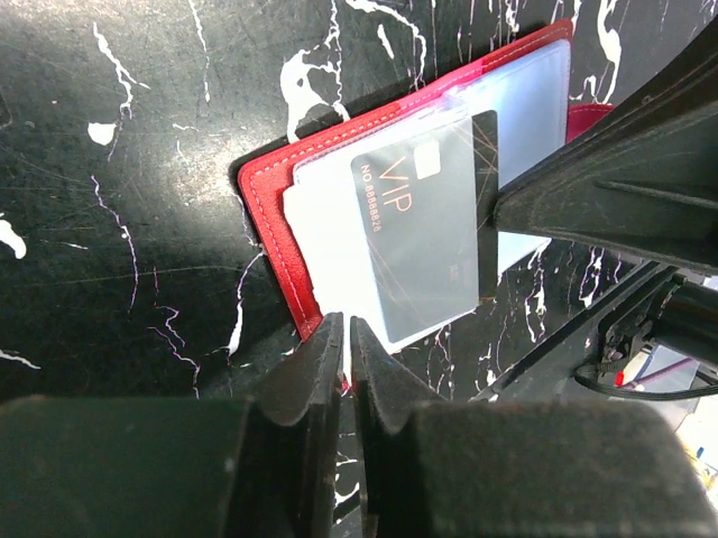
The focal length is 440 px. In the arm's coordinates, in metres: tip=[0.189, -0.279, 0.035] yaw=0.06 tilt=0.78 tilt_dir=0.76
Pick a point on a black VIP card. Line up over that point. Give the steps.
Black VIP card: at (427, 187)
Spot straight below the gripper: (324, 311)
Offset right in the picture ≈ 0.035 m
Offset up in the picture ≈ 0.043 m
Picture right, in the arm's axes = (cos(yaw), sin(yaw)) = (cos(0.06), sin(0.06)) = (0.998, 0.060)
Picture up, in the arm's axes = (-sin(yaw), cos(yaw)) = (-0.060, 0.998)
Move = offset right × picture right + offset up × picture up = 0.035 × (0.998, 0.060) + 0.043 × (-0.060, 0.998) = (0.032, 0.045) m
Target = tip + move = (0.189, -0.279) + (0.032, 0.045) = (0.221, -0.234) m
Distance to move = √(0.032² + 0.045²) = 0.055 m
Lined up to begin with (within 0.02 m)? 0.055 ≥ 0.02, so no
